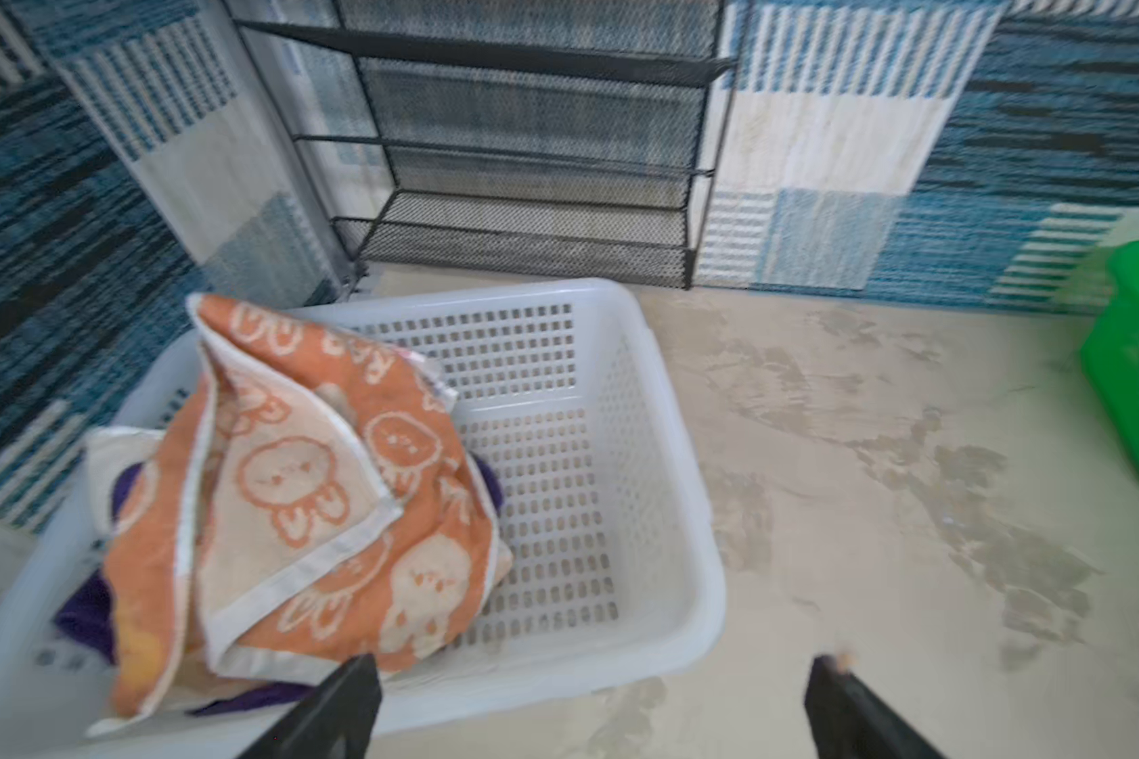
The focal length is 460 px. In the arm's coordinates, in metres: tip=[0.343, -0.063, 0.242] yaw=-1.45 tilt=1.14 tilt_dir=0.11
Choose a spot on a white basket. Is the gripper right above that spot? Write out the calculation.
White basket: at (531, 693)
Spot straight below the gripper: (584, 719)
Error right in the image ~ -0.023 m
Error up in the image ~ 0.004 m
Image right, in the arm's axes = (cos(yaw), sin(yaw)) = (cos(-1.45), sin(-1.45)) = (0.121, -0.993)
Image up, in the arm's axes = (-sin(yaw), cos(yaw)) = (0.993, 0.121)
Move = error right * image right + error up * image up = -0.023 * (0.121, -0.993) + 0.004 * (0.993, 0.121) = (0.001, 0.023) m
Goal = tip + move = (0.343, -0.063) + (0.001, 0.023) = (0.344, -0.040) m
Length of the move = sqrt(0.001**2 + 0.023**2) = 0.023 m
Lined up (within 0.02 m)? 0.023 >= 0.02, so no
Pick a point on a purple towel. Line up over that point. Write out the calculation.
Purple towel: at (84, 607)
Spot straight below the gripper: (584, 719)
Error right in the image ~ -0.254 m
Error up in the image ~ 0.042 m
Image right, in the arm's axes = (cos(yaw), sin(yaw)) = (cos(-1.45), sin(-1.45)) = (0.121, -0.993)
Image up, in the arm's axes = (-sin(yaw), cos(yaw)) = (0.993, 0.121)
Move = error right * image right + error up * image up = -0.254 * (0.121, -0.993) + 0.042 * (0.993, 0.121) = (0.011, 0.257) m
Goal = tip + move = (0.343, -0.063) + (0.011, 0.257) = (0.354, 0.194) m
Length of the move = sqrt(0.011**2 + 0.257**2) = 0.257 m
Lined up already (within 0.02 m)? 0.257 >= 0.02, so no
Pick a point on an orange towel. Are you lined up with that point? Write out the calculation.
Orange towel: at (305, 489)
Spot straight below the gripper: (584, 719)
Error right in the image ~ -0.155 m
Error up in the image ~ 0.094 m
Image right, in the arm's axes = (cos(yaw), sin(yaw)) = (cos(-1.45), sin(-1.45)) = (0.121, -0.993)
Image up, in the arm's axes = (-sin(yaw), cos(yaw)) = (0.993, 0.121)
Move = error right * image right + error up * image up = -0.155 * (0.121, -0.993) + 0.094 * (0.993, 0.121) = (0.075, 0.165) m
Goal = tip + move = (0.343, -0.063) + (0.075, 0.165) = (0.418, 0.102) m
Length of the move = sqrt(0.075**2 + 0.165**2) = 0.181 m
Lined up (within 0.02 m)? 0.181 >= 0.02, so no
